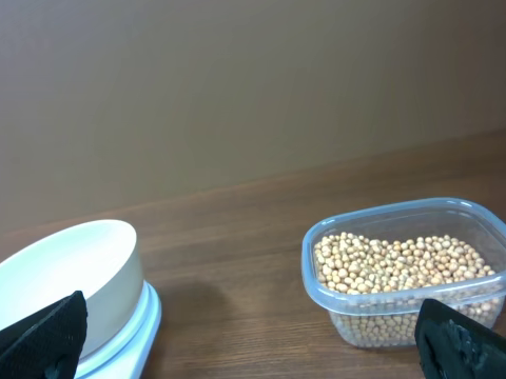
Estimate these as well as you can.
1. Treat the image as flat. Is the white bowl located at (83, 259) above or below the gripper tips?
above
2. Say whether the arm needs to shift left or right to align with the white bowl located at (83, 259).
left
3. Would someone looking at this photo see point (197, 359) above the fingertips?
no
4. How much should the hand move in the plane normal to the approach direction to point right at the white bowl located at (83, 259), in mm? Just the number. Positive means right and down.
-197, 166
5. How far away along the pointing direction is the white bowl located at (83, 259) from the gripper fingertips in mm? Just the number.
250
